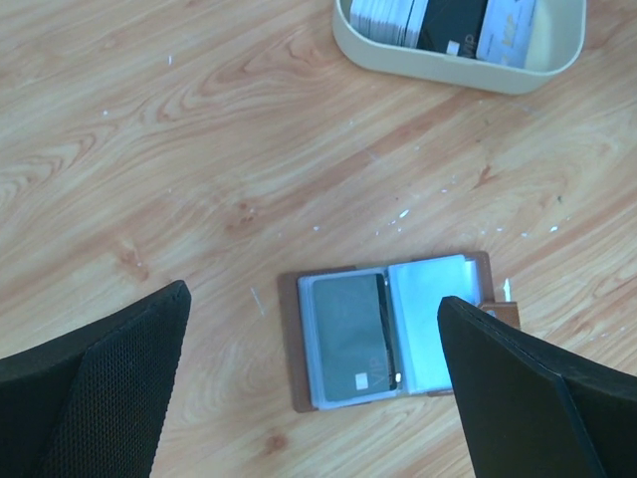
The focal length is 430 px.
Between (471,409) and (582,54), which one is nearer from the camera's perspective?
(471,409)

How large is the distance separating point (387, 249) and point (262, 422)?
0.16 meters

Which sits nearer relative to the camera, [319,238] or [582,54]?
[319,238]

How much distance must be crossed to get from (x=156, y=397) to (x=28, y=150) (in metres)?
0.29

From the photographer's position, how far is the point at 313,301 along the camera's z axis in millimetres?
307

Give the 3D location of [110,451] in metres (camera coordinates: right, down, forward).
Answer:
(-0.045, 0.047, 0.092)

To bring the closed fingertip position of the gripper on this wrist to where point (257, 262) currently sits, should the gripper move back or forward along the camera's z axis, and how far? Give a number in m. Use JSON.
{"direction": "forward", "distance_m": 0.177}

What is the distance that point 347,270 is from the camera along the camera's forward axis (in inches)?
12.93

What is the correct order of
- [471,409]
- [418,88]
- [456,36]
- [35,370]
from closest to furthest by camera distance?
1. [35,370]
2. [471,409]
3. [456,36]
4. [418,88]

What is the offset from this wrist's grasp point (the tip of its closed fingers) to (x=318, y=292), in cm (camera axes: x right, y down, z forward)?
(0.2, 1.8, 15.9)

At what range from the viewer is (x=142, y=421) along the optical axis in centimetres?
10.9

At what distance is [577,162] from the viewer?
35.9cm

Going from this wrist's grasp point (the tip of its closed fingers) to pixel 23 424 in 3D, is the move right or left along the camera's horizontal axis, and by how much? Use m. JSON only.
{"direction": "left", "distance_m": 0.043}

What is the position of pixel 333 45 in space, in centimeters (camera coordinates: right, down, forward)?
(1.3, -15.7, 35.0)

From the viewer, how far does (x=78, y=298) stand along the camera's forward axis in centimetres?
31.1

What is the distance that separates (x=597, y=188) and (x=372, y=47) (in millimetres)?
222

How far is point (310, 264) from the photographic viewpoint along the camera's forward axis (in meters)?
0.33

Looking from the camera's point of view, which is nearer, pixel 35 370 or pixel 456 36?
pixel 35 370

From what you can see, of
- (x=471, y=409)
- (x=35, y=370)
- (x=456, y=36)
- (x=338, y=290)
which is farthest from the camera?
(x=456, y=36)

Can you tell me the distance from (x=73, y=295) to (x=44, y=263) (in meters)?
0.03

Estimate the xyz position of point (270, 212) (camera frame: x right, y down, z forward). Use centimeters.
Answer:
(-3.7, -2.0, 33.1)

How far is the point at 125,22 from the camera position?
33.6 centimetres

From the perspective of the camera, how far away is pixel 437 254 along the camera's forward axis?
0.34 m

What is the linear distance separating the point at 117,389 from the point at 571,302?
1.163ft

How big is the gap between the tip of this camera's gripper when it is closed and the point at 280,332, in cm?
18.2

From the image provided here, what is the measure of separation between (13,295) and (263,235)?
18.6 cm

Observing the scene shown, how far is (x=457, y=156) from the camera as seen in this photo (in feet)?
1.15
